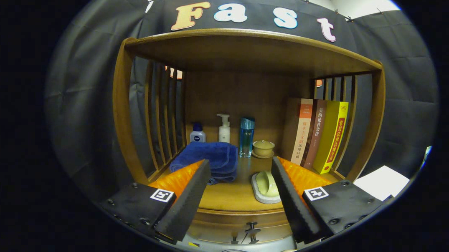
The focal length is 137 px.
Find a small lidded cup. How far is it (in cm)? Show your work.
Location: (263, 147)
Edge pixels: (252, 148), (274, 150)
Size in the image = √((274 - 252)² + (150 - 148)²) = 22 px
Actual size ≈ 7.8 cm
Distance from the camera = focal length · actual size / size in the image = 137 · 7.8 / 22 = 48.6 cm
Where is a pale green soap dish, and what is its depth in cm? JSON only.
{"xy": [266, 187], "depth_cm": 26.3}
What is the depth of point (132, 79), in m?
0.712
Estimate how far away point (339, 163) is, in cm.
30.4
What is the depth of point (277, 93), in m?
0.527
